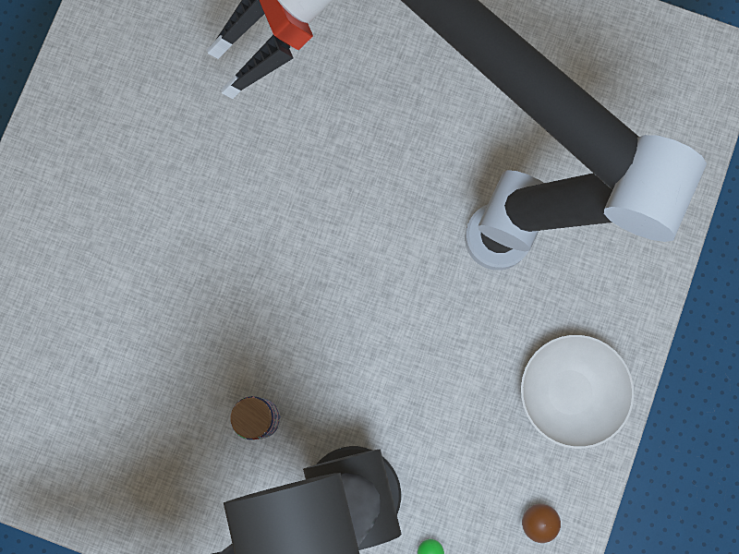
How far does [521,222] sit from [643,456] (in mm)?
1135

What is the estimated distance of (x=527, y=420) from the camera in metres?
1.506

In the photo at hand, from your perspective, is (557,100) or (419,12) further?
(419,12)

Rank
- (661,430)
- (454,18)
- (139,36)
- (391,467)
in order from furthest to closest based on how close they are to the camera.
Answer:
(661,430)
(139,36)
(391,467)
(454,18)

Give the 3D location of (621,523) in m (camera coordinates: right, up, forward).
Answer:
(0.562, -0.551, 2.201)

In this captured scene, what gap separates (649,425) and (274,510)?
61.96 inches

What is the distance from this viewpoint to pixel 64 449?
149.6 cm

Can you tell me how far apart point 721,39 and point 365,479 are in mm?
924

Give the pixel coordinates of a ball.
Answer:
[541, 523]

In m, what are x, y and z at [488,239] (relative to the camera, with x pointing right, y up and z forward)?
(0.176, 0.056, 1.466)

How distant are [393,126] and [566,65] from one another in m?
0.299

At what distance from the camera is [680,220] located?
39.64 inches

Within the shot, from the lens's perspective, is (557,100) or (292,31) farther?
(292,31)

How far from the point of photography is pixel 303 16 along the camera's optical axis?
1.298 m

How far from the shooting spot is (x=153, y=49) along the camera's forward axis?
5.221 feet

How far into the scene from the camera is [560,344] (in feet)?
4.887

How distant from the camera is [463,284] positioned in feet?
5.042

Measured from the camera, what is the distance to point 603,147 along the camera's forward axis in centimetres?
103.5
